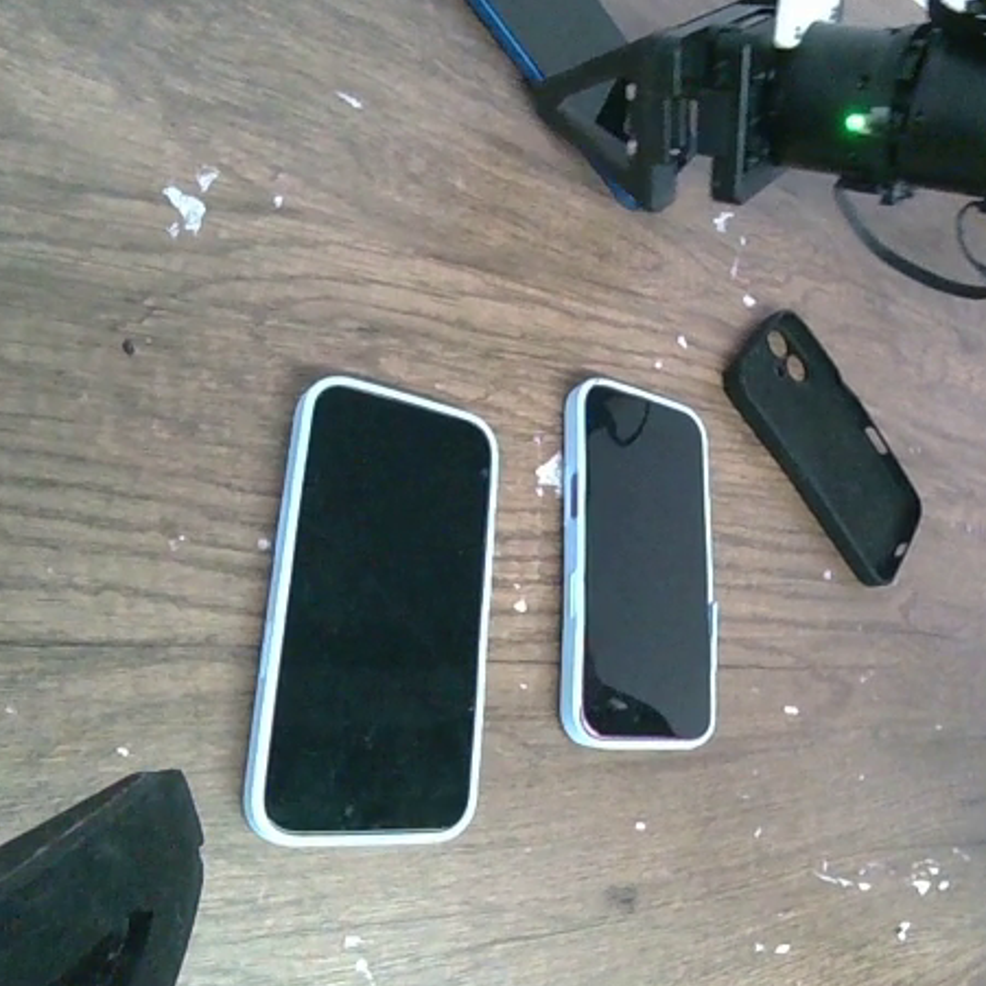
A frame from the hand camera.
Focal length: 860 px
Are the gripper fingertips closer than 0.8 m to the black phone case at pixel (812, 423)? Yep
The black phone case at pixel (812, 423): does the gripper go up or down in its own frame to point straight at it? Down
